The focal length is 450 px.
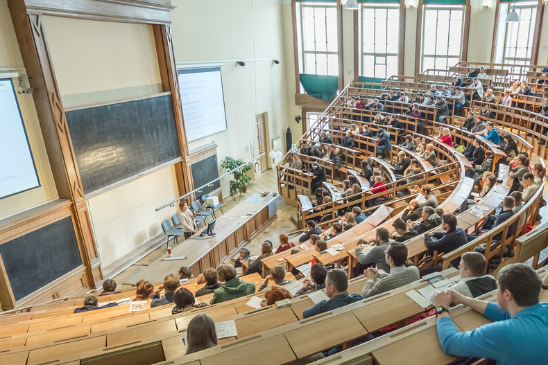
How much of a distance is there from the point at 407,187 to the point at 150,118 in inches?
234

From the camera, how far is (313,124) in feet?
61.3

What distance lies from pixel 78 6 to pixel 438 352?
353 inches

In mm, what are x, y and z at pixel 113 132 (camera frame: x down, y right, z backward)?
(-884, -2874, -10098)

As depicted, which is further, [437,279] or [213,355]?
[437,279]

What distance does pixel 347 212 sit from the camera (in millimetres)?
9756

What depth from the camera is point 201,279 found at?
884 cm

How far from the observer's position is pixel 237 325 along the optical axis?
2.97m

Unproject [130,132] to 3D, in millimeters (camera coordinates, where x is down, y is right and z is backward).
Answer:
(-945, -2708, -10630)

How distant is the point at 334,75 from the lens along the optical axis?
1883 cm

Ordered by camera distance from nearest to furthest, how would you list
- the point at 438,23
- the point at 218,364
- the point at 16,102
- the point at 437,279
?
1. the point at 218,364
2. the point at 437,279
3. the point at 16,102
4. the point at 438,23

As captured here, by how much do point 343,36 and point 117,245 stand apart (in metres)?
12.1

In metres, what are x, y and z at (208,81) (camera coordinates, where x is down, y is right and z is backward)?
(-2.72, -1.53, -13.81)

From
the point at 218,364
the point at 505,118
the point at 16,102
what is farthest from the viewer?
the point at 505,118

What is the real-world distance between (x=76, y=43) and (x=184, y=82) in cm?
349

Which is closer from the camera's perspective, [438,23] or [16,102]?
[16,102]

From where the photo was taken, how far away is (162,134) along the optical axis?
38.5 feet

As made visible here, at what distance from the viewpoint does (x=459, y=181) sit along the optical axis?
7.33 meters

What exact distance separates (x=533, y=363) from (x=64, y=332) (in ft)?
14.9

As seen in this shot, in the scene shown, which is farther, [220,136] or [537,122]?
[220,136]

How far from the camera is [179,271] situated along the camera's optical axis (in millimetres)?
9862

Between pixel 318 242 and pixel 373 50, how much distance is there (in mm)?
13714

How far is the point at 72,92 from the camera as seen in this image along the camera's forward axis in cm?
932
